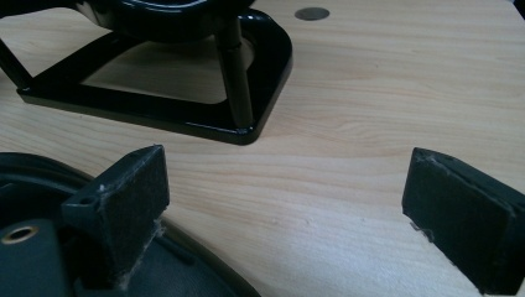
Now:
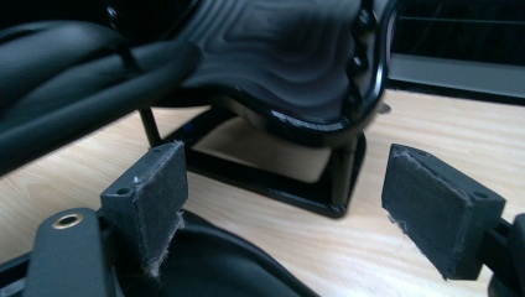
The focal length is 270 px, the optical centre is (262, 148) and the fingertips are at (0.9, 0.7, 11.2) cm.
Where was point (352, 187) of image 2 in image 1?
[265, 104]
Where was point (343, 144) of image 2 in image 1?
[223, 28]
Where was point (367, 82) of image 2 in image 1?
out of view
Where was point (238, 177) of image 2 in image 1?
[128, 110]
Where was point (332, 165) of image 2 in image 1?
[223, 72]
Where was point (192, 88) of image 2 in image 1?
out of view
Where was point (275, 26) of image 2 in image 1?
out of view
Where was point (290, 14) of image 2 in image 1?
out of view
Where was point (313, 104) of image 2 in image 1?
out of view
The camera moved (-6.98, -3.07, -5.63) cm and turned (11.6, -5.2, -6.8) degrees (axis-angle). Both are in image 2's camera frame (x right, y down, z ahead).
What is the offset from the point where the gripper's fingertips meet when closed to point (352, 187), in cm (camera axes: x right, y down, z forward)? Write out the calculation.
In image 1: (265, 104)
Lens distortion: small
Corrected for the turn = (265, 104) rotated by (-11.6, 5.2, 6.8) degrees = (291, 161)
Parallax in x = 291 - 352 = -61 px
Pixels from centre = 291 - 262 = 29 px
Depth = (focal length * move right - pixels from centre * move ahead) / parallax = (270 * (-6.98) - 29 * (-5.63)) / (-61) = (-1884.6 - (-163.27)) / (-61) = -1721.33 / (-61) = 28.2 cm
Right of the camera = (x - centre x) * depth / focal length = (352 - 262) * 28.2 / 270 = 9.4 cm
Down from the camera = (y - centre y) * depth / focal length = (187 - 148) * 28.2 / 270 = 4.1 cm
From the fingertips = (right, down, depth) - fingertips = (9.4, 4.1, 28.2) - (0.9, 0.7, 11.2) = (8.5, 3.4, 17.0) cm
Between the fingers? no
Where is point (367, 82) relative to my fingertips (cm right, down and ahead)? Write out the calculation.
In image 1: out of view, so can't triangulate
Estimated depth: about 20.3 cm
Right of the camera = (x - centre x) * depth / focal length = (367 - 262) * 20.3 / 270 = 7.9 cm
Down from the camera = (y - centre y) * depth / focal length = (82 - 148) * 20.3 / 270 = -5.0 cm
From the fingertips = (right, down, depth) - fingertips = (7.9, -5.0, 20.3) - (0.9, 0.7, 11.2) = (7.0, -5.7, 9.1) cm
Between the fingers? no
